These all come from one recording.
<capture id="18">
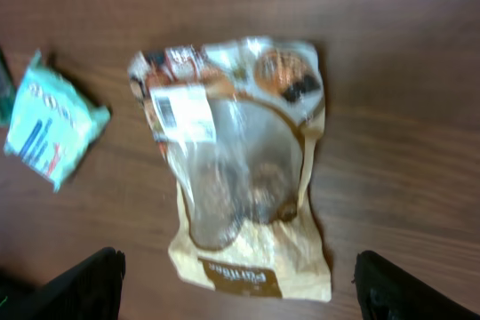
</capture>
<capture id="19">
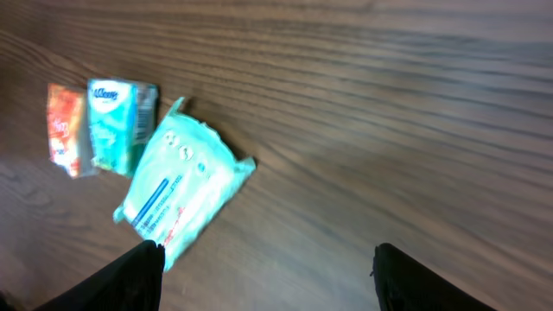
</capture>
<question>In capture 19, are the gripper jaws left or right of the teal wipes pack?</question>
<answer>right</answer>
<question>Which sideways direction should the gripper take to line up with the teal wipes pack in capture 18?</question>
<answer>left</answer>
